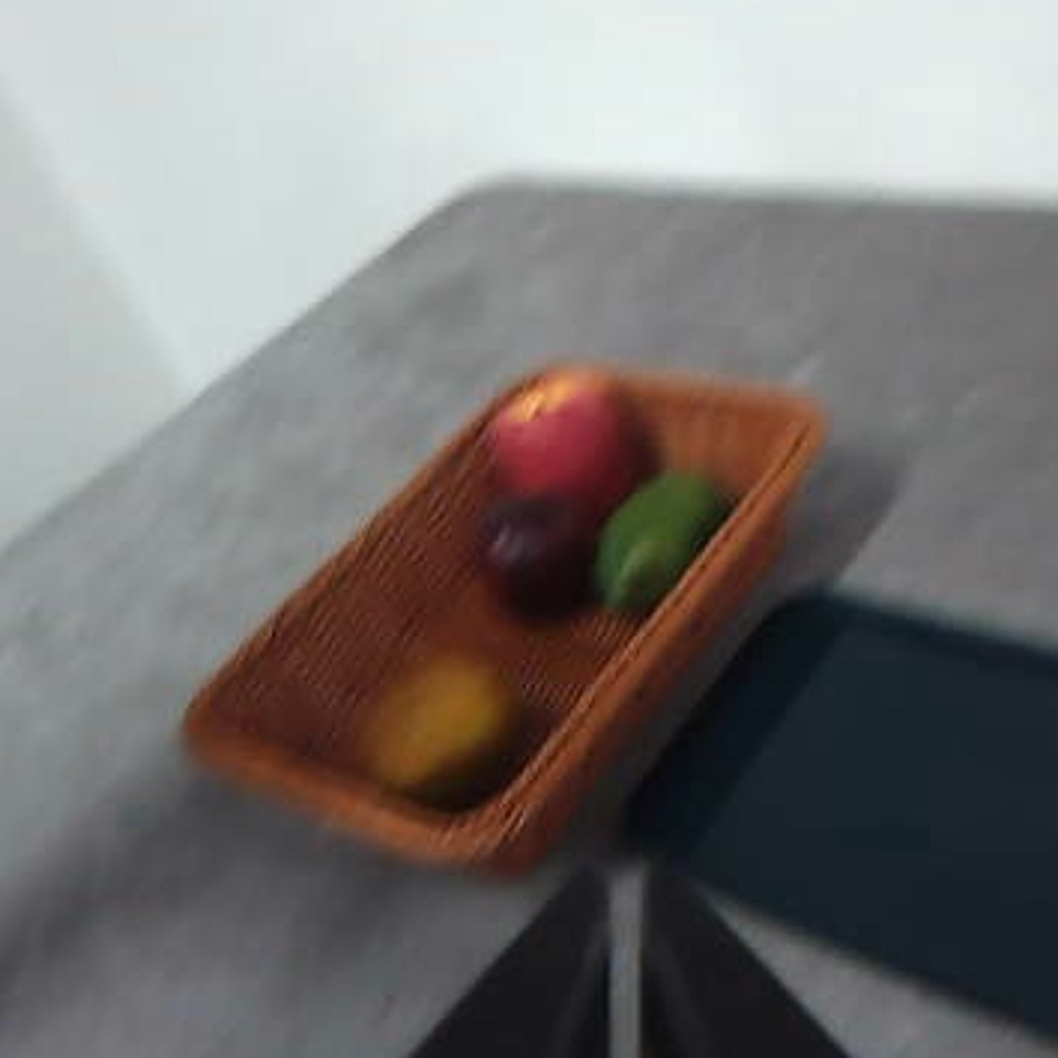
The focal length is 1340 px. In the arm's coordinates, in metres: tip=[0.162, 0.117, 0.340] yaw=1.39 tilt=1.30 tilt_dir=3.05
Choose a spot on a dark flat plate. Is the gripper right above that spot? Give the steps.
Dark flat plate: pixel (1044, 841)
Going straight down, the gripper lands: below the picture
Error right in the picture ≈ 0.066 m
Error up in the picture ≈ 0.253 m
Picture right, in the arm's axes = (cos(yaw), sin(yaw)) = (cos(1.39), sin(1.39)) = (0.180, 0.984)
Picture up, in the arm's axes = (-sin(yaw), cos(yaw)) = (-0.984, 0.180)
Move = error right · picture right + error up · picture up = 0.066 · (0.180, 0.984) + 0.253 · (-0.984, 0.180) = (-0.237, 0.110) m
Target = tip + move = (0.162, 0.117) + (-0.237, 0.110) = (-0.075, 0.227) m
Distance to move = √((-0.237)² + 0.110²) = 0.261 m
Lined up (within 0.02 m)? 0.261 ≥ 0.02, so no
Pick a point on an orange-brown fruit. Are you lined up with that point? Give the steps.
Orange-brown fruit: pixel (440, 724)
Going straight down, the gripper lands: below the picture
Error right in the picture ≈ -0.153 m
Error up in the picture ≈ 0.321 m
Picture right, in the arm's axes = (cos(yaw), sin(yaw)) = (cos(1.39), sin(1.39)) = (0.180, 0.984)
Picture up, in the arm's axes = (-sin(yaw), cos(yaw)) = (-0.984, 0.180)
Move = error right · picture right + error up · picture up = -0.153 · (0.180, 0.984) + 0.321 · (-0.984, 0.180) = (-0.343, -0.093) m
Target = tip + move = (0.162, 0.117) + (-0.343, -0.093) = (-0.181, 0.024) m
Distance to move = √((-0.343)² + (-0.093)²) = 0.355 m
Lined up (within 0.02 m)? 0.355 ≥ 0.02, so no
